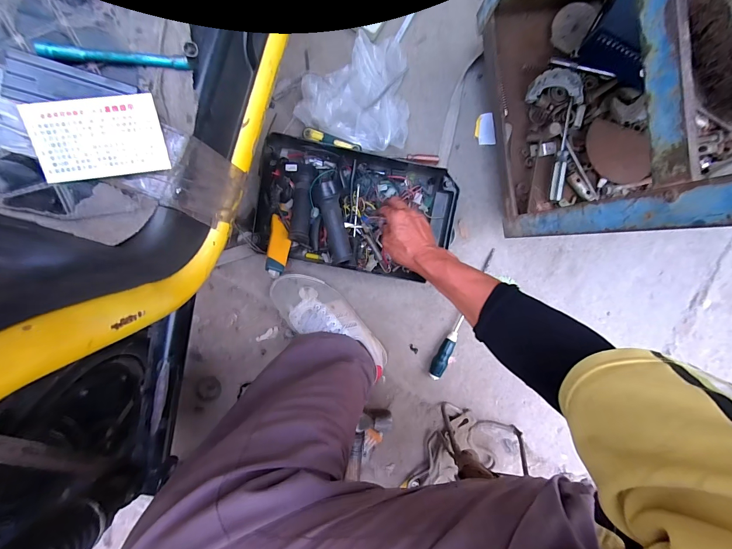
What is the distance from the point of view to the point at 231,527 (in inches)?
8.98

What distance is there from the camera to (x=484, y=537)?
28.6 cm

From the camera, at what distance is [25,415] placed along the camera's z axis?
12.29 inches

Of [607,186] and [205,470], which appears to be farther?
[607,186]

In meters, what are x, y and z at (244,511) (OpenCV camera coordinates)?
(-0.089, 0.174, 0.238)

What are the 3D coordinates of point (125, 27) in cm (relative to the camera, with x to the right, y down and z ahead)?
(-19.2, -19.7, 25.8)

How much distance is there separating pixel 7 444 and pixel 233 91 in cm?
37.7

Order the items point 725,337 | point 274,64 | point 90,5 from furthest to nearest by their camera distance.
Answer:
point 725,337, point 274,64, point 90,5

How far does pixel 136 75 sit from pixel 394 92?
0.471m

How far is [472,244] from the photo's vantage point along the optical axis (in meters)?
0.666

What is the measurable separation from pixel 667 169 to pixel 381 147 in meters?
0.418

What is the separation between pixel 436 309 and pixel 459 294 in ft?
0.844

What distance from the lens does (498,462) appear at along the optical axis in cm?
71.4

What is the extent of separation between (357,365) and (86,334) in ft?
1.250

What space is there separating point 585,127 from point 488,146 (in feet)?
0.524

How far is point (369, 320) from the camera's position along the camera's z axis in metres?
0.666

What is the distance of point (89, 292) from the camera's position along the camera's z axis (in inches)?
8.71

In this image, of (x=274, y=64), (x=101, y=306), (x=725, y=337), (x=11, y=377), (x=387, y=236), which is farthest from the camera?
(x=725, y=337)

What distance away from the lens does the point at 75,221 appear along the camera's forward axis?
248 millimetres

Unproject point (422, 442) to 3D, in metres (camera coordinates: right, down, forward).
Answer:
(0.121, 0.360, 0.695)

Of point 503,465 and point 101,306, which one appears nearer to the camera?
point 101,306

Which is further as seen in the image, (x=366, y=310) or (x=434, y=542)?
(x=366, y=310)

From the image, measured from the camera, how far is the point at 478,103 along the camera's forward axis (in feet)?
2.105
